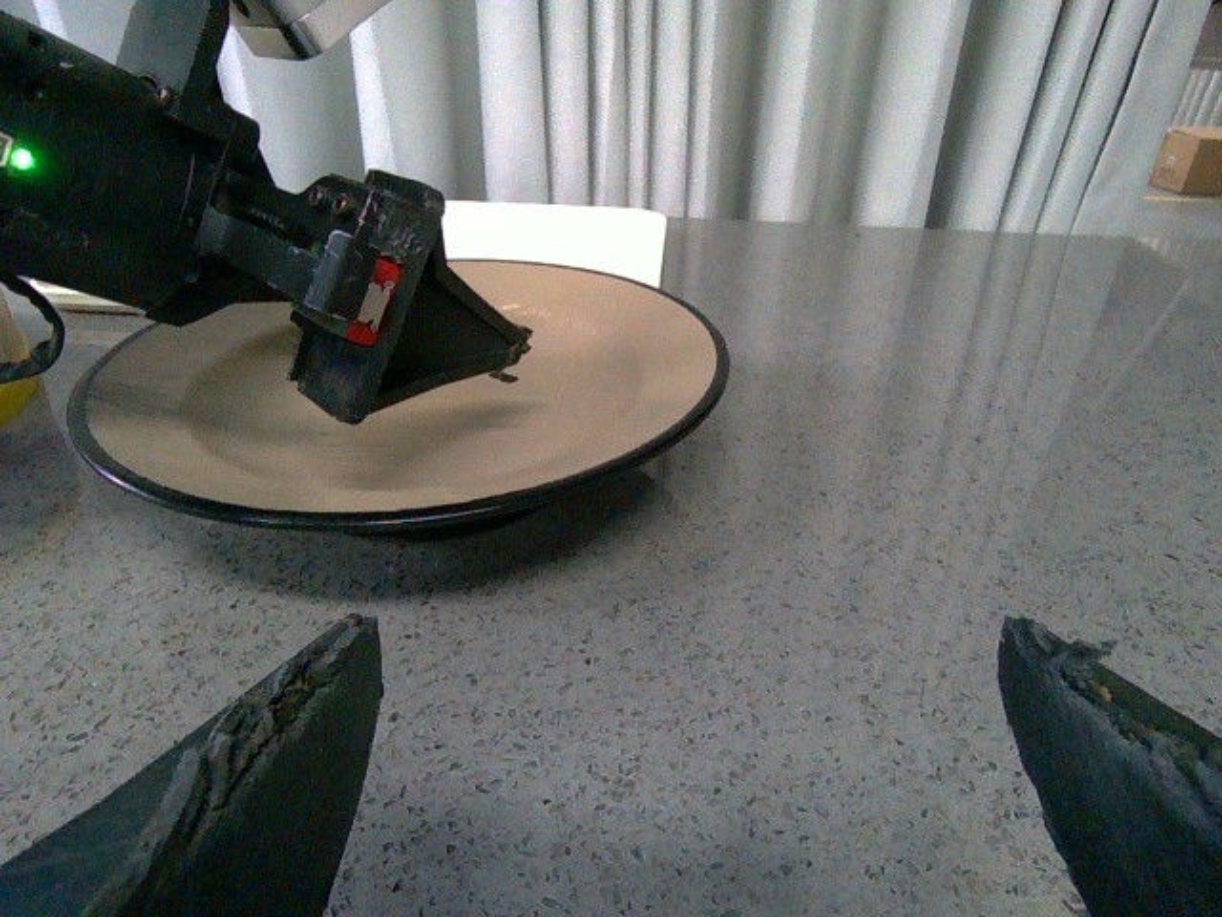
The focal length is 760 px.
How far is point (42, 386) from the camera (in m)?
0.363
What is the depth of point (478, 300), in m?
0.253
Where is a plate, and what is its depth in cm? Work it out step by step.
Position in the image: (188, 415)
Opposite edges: (94, 466), (722, 342)
Apparent size = √((722 − 94)² + (466 − 342)²) = 640 px
Physical size ≈ 19.7 cm
Depth = focal length × physical size ÷ apparent size = 760 × 19.7 ÷ 640 = 23.4 cm
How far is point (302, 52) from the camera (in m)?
0.215
